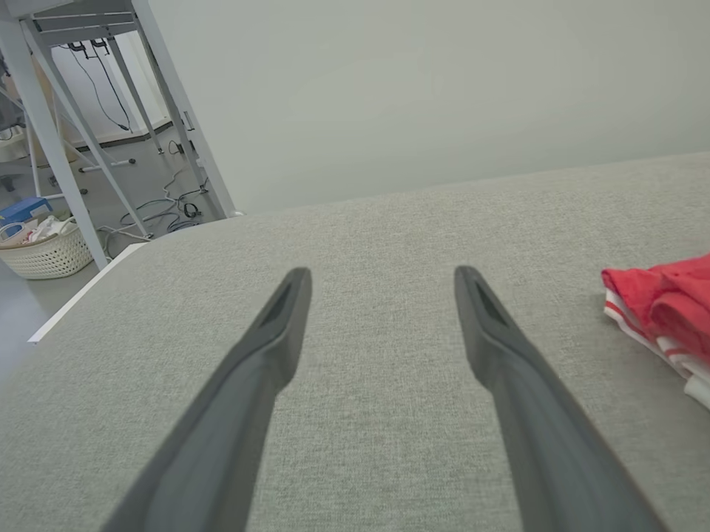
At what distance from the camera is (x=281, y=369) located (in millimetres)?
82

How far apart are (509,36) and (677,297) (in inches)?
20.08

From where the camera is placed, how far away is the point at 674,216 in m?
0.290

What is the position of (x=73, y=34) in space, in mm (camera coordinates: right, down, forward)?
(-1110, -914, 1375)

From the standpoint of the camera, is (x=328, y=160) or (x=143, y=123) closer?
(x=328, y=160)

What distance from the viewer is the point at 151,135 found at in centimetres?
251.4

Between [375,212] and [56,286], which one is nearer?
[375,212]

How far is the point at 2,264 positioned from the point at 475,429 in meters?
2.071

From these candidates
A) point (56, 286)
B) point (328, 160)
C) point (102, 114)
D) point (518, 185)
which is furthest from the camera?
point (102, 114)

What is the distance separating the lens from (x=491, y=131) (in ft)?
2.009

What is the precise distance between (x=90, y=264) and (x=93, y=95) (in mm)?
1557

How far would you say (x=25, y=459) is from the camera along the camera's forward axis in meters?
0.242

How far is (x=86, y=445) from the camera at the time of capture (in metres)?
0.239

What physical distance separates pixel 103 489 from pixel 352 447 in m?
0.150

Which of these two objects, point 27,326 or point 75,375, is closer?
point 75,375

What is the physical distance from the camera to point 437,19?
522 mm

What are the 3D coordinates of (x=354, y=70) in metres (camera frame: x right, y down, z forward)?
(0.000, -0.325, 0.584)

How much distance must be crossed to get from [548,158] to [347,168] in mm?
370

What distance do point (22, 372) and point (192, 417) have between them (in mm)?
382

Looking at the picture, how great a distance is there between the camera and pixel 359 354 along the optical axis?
0.808ft

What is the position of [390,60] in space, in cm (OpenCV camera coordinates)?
(5.8, -33.3, 56.7)

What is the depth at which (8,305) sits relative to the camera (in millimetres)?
1257

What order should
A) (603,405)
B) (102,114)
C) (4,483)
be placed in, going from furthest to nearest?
(102,114) → (4,483) → (603,405)
